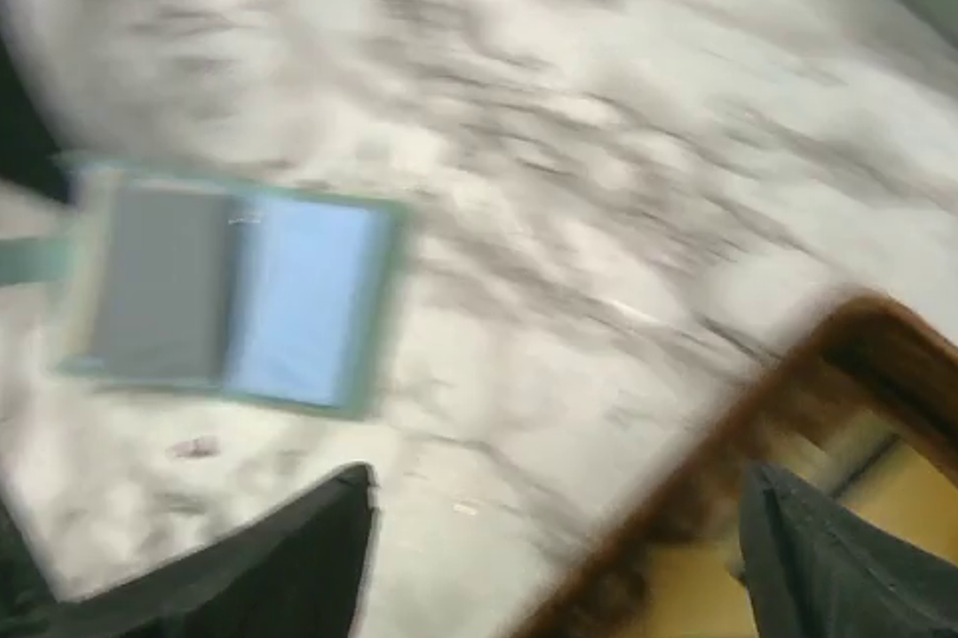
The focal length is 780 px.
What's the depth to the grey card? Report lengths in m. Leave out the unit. 0.370
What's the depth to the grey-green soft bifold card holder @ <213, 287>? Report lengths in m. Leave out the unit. 0.373
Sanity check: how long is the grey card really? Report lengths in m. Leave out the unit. 0.093
